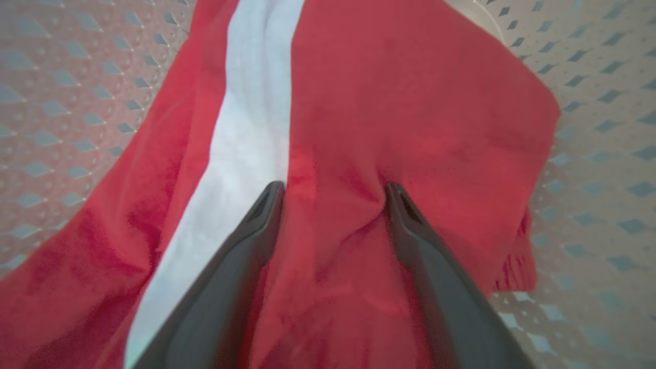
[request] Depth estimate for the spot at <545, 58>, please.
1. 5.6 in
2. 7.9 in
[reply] 1. 5.6 in
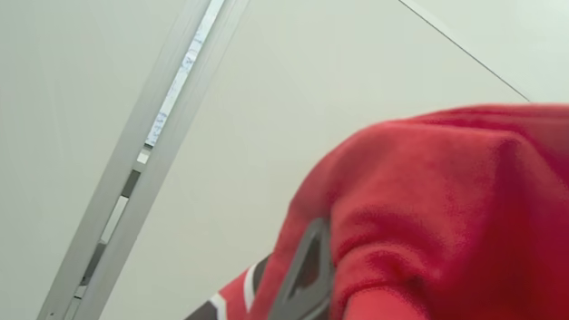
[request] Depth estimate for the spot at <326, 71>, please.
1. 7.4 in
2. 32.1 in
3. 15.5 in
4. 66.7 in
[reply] 2. 32.1 in
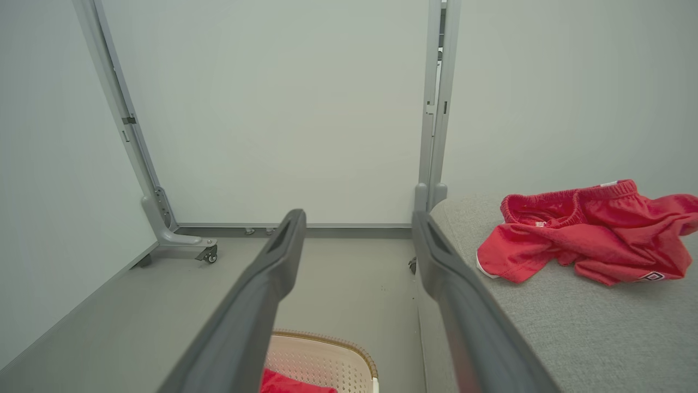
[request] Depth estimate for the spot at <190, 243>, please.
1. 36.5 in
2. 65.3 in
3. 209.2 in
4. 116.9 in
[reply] 1. 36.5 in
